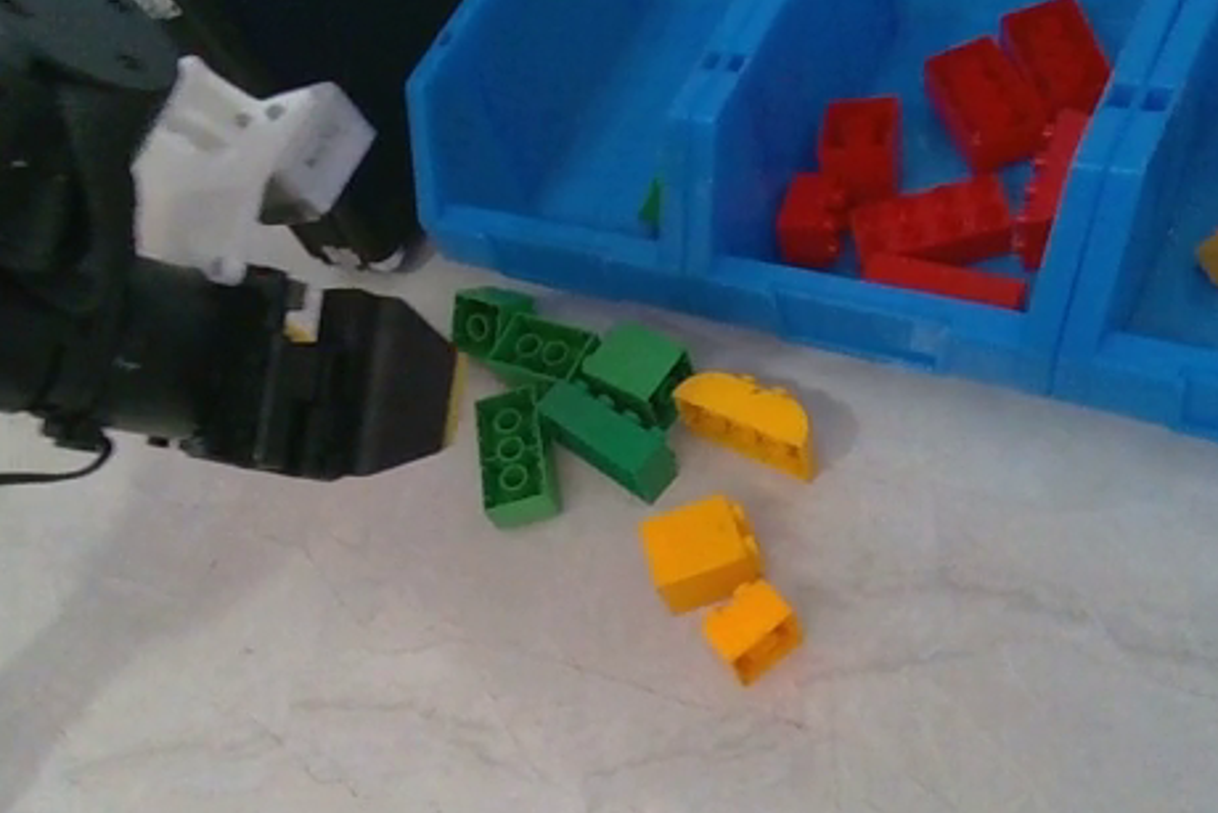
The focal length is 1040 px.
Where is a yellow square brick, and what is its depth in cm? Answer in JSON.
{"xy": [702, 549], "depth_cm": 42.0}
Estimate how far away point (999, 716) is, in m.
0.380
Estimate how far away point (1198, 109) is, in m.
0.392
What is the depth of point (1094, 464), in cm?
40.8
